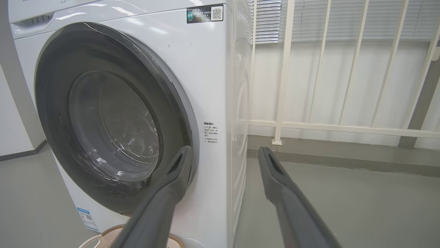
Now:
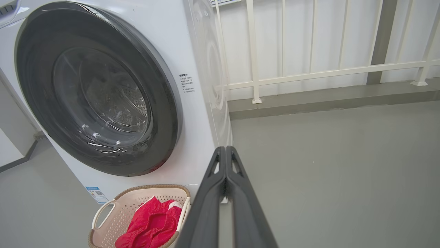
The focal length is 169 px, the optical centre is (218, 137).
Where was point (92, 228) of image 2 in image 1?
out of view
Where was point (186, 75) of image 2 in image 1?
[212, 125]
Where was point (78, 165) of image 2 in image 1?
[74, 184]
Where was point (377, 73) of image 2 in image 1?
[412, 138]
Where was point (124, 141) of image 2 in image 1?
[129, 173]
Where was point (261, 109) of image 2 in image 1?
[280, 153]
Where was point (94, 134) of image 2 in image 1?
[98, 159]
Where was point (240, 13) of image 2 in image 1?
[275, 54]
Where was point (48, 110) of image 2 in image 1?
[57, 125]
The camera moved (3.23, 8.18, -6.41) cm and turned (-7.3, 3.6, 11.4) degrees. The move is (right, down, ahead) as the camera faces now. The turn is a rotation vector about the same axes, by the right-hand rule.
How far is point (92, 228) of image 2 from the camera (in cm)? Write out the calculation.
In image 1: out of view, so can't triangulate
Depth ~ 48.8 cm
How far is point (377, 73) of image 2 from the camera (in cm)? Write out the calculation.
In image 1: (412, 138)
Lens distortion: too large to triangulate
Depth ~ 116.8 cm
